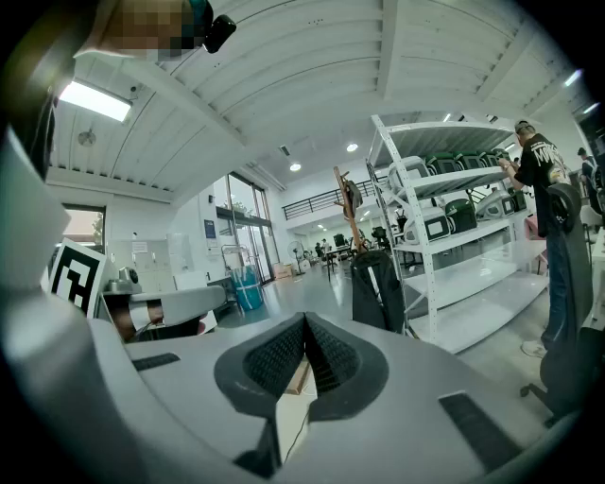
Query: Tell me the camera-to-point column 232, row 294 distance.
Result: 3.06 m.
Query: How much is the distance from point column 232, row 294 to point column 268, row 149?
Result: 3.09 m.
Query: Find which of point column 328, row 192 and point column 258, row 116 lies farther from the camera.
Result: Point column 328, row 192.
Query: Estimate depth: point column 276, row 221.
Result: 6.44 m.
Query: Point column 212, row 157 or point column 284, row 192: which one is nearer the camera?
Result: Point column 212, row 157.
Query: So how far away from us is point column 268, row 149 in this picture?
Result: 1.74 m.
